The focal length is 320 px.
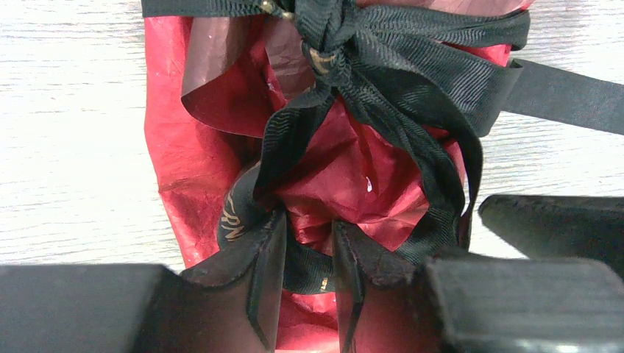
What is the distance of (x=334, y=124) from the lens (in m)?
0.108

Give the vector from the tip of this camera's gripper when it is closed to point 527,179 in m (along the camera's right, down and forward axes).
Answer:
(0.126, -0.018, 0.031)

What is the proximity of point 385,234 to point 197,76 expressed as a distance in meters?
0.087

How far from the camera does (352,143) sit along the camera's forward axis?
111 mm

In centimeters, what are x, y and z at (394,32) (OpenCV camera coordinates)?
(2.1, -3.7, 8.0)

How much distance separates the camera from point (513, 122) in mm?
167

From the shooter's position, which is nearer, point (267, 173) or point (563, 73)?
point (267, 173)

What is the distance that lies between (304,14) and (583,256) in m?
0.113

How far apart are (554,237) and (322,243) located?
8.1 centimetres

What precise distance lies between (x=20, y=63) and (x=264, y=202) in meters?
0.107

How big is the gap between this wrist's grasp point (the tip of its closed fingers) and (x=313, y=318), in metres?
0.053

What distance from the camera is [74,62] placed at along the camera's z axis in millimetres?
121

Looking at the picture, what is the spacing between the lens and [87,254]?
5.74 inches

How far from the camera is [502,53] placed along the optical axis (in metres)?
0.089

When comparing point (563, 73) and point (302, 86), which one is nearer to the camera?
point (302, 86)

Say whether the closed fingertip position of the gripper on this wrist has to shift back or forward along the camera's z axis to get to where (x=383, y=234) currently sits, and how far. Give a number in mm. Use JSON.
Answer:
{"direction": "back", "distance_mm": 24}

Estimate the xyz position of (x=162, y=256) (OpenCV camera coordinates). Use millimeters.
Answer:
(-72, 38, 153)

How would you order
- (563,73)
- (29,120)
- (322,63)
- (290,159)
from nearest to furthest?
(322,63) → (290,159) → (29,120) → (563,73)

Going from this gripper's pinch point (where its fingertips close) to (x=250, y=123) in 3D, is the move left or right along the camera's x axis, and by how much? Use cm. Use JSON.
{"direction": "left", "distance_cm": 1.8}

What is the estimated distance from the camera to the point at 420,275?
3.5cm

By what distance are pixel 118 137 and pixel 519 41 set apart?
0.485 ft

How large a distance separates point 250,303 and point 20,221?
0.439 feet

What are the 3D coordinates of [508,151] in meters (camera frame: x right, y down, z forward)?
(0.107, -0.015, 0.172)

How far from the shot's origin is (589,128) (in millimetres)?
177

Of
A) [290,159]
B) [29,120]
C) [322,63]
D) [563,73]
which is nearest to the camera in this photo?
[322,63]

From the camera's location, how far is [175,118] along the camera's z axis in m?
0.115

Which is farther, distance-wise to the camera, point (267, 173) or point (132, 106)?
point (132, 106)
